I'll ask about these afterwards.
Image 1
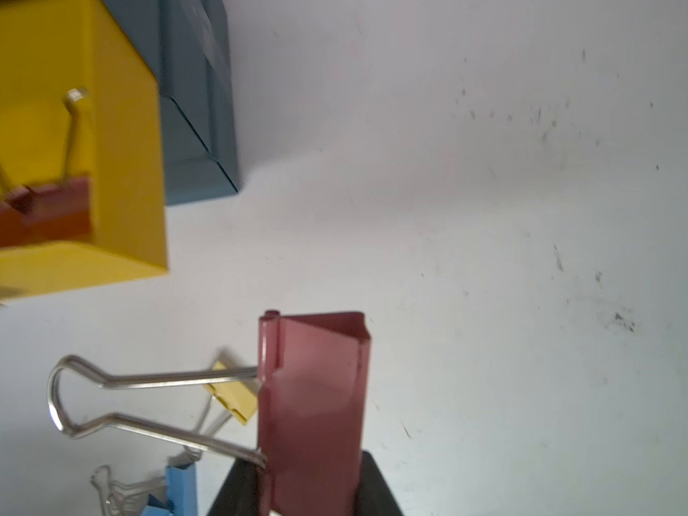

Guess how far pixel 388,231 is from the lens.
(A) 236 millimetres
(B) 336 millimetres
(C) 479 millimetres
(B)

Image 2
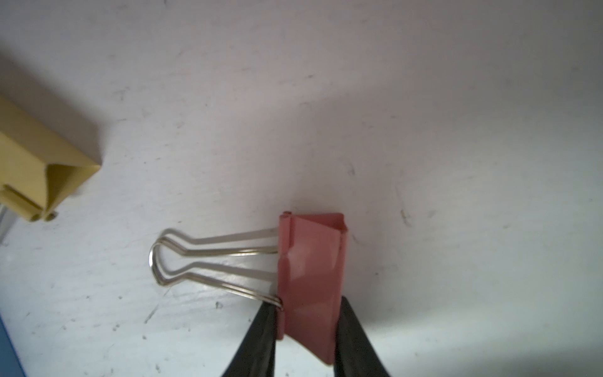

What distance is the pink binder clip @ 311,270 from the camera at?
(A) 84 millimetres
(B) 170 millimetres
(A)

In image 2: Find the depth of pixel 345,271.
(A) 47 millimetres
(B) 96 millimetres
(B)

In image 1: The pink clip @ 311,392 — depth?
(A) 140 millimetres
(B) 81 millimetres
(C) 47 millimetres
(B)

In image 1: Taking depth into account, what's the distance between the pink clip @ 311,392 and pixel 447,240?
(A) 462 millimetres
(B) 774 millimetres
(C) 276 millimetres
(C)

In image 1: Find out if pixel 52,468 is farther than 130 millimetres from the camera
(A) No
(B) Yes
(B)

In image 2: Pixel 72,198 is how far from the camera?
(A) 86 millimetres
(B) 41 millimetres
(A)

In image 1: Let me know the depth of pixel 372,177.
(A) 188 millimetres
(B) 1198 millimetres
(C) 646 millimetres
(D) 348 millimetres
(D)

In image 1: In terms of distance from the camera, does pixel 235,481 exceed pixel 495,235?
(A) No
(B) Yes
(A)

